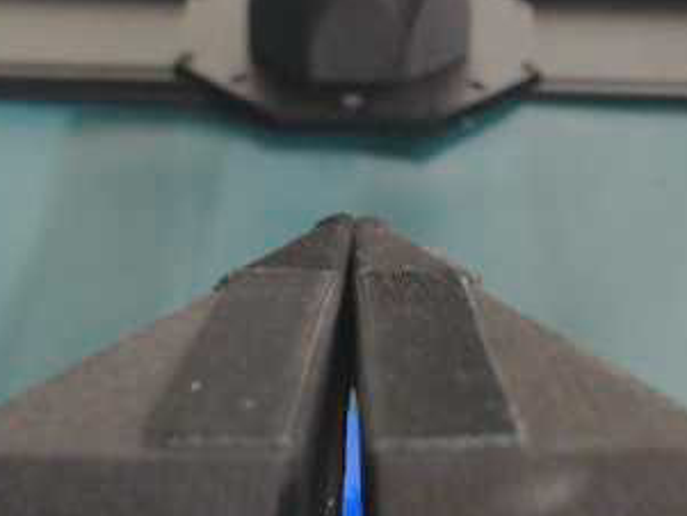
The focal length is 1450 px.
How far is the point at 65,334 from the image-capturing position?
24.82 inches

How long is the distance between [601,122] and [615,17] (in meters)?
0.142

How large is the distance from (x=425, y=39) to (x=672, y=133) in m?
0.142

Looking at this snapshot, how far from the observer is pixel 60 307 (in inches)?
25.49

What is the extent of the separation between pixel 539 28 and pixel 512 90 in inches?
4.14

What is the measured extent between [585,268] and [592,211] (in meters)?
0.051

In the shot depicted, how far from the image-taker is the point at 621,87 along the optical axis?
2.671ft

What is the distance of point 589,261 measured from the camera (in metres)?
0.673

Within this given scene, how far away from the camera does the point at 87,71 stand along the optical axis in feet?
2.702

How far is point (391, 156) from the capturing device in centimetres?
75.8

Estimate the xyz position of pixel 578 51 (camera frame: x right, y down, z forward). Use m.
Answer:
(0.141, -0.124, 0.865)

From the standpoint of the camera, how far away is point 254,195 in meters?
0.728

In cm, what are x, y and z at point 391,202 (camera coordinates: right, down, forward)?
(2.4, -2.8, 71.9)

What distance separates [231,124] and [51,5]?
0.681ft

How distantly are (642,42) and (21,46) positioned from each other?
37.5cm

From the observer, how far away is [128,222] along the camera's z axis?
70.8 cm

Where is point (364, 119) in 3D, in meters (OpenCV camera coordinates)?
(0.011, -0.073, 0.766)

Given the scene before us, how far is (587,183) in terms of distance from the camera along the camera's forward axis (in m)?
0.733
